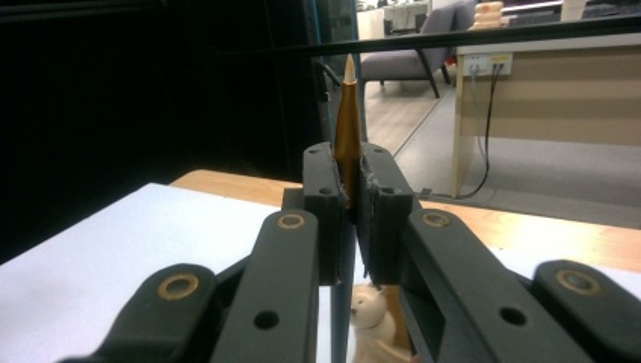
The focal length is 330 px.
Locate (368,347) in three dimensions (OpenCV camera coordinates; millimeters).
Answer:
(29, 100, 198)

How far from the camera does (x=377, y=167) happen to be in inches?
3.68

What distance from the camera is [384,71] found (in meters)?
3.156

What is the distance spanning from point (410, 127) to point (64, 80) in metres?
2.160

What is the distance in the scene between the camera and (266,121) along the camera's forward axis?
4.926 feet

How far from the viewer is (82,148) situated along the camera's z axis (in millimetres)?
1100

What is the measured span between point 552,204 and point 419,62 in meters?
2.018

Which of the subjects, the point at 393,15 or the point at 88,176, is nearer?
the point at 88,176

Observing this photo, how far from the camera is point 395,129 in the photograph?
2.598 metres

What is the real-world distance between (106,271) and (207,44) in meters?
1.184

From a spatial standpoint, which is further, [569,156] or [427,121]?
[427,121]

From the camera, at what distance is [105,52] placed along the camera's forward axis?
44.93 inches

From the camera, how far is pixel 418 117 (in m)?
2.749

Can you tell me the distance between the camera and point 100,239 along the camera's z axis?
18.78 inches

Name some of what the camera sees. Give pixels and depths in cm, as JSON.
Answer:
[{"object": "gold-bodied pen", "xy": [348, 142], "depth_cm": 10.0}]

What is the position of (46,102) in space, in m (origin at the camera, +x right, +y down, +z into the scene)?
(-0.844, -0.244, 1.004)

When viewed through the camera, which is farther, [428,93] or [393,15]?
[393,15]

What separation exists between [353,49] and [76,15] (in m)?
0.898
